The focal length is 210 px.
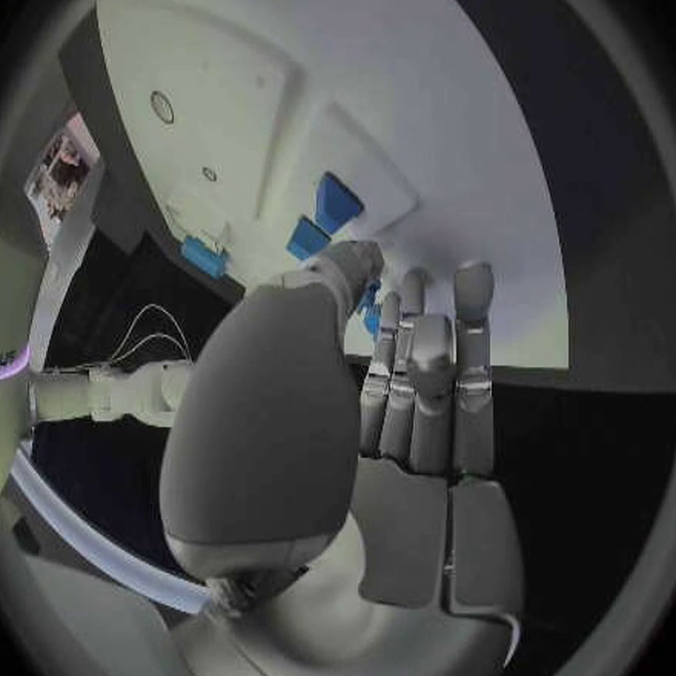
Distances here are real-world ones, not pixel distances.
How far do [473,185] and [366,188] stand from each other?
48mm

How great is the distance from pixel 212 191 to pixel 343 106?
12.4 centimetres

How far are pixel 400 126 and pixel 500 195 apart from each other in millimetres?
46

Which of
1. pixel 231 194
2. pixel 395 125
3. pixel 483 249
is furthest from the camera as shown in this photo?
pixel 231 194

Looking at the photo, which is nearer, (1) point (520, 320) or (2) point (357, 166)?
(2) point (357, 166)

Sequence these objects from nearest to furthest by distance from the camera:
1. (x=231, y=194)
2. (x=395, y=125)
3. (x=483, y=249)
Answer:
1. (x=395, y=125)
2. (x=483, y=249)
3. (x=231, y=194)

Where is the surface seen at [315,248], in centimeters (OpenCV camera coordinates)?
(-1.4, -4.4, 12.2)

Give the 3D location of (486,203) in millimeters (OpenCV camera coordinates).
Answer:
(64, -46, 68)

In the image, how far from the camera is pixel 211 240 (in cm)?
17.8

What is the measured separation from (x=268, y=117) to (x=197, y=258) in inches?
8.87

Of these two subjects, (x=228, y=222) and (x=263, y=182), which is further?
(x=228, y=222)

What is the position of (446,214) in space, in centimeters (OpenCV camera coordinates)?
(5.2, -4.7, 8.4)

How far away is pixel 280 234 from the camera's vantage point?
0.503 feet

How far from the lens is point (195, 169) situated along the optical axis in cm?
11.3

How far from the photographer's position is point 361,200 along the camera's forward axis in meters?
0.092

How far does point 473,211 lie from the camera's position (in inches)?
2.93

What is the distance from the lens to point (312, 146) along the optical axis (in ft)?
0.257

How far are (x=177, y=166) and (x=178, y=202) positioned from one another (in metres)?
0.043

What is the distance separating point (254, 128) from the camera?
7.5cm

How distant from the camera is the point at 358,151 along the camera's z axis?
2.86 inches

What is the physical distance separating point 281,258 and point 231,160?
0.320 feet

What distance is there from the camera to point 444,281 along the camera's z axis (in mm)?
122

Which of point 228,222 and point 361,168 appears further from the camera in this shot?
point 228,222
